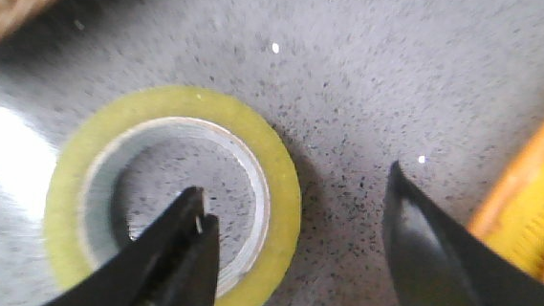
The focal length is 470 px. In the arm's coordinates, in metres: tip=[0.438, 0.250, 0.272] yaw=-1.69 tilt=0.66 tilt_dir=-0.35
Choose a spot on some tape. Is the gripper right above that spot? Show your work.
Tape: pixel (198, 107)
Where the gripper would land: (261, 223)
Offset right in the image ~ -0.029 m
Offset up in the image ~ 0.051 m
Image right, in the arm's axes = (cos(yaw), sin(yaw)) = (cos(-1.69), sin(-1.69)) = (-0.119, -0.993)
Image up, in the arm's axes = (-sin(yaw), cos(yaw)) = (0.993, -0.119)
Move = offset right * image right + offset up * image up = -0.029 * (-0.119, -0.993) + 0.051 * (0.993, -0.119) = (0.054, 0.023) m
Target = tip + move = (0.438, 0.250) + (0.054, 0.023) = (0.492, 0.273) m
Length of the move = sqrt(0.054**2 + 0.023**2) = 0.059 m
Lined up (within 0.02 m)? 0.059 >= 0.02, so no
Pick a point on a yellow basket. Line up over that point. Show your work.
Yellow basket: pixel (542, 205)
Where the gripper would land: (261, 223)
Offset right in the image ~ 0.162 m
Offset up in the image ~ 0.008 m
Image right, in the arm's axes = (cos(yaw), sin(yaw)) = (cos(-1.69), sin(-1.69)) = (-0.119, -0.993)
Image up, in the arm's axes = (-sin(yaw), cos(yaw)) = (0.993, -0.119)
Move = offset right * image right + offset up * image up = 0.162 * (-0.119, -0.993) + 0.008 * (0.993, -0.119) = (-0.011, -0.162) m
Target = tip + move = (0.438, 0.250) + (-0.011, -0.162) = (0.427, 0.088) m
Length of the move = sqrt((-0.011)**2 + (-0.162)**2) = 0.162 m
Already lined up (within 0.02 m)? 0.162 >= 0.02, so no
